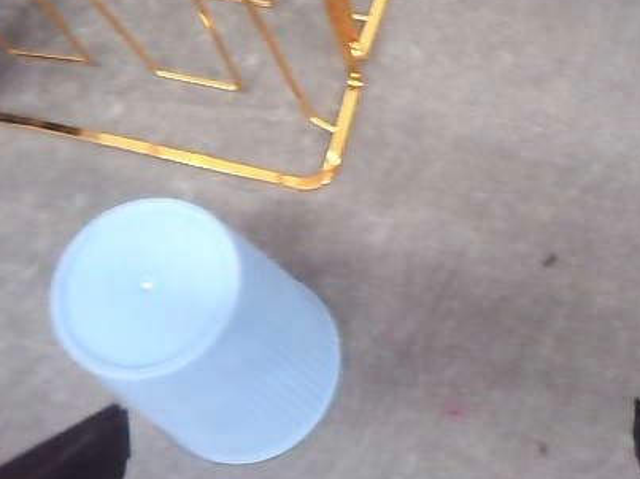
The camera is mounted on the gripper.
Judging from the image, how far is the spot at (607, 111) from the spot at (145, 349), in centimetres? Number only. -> 23.8
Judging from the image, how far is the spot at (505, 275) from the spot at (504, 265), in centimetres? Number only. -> 0.4
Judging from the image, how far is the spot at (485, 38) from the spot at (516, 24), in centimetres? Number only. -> 1.8
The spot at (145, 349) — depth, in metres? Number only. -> 0.208
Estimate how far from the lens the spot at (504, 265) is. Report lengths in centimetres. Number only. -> 31.0
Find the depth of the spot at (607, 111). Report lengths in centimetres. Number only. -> 32.9
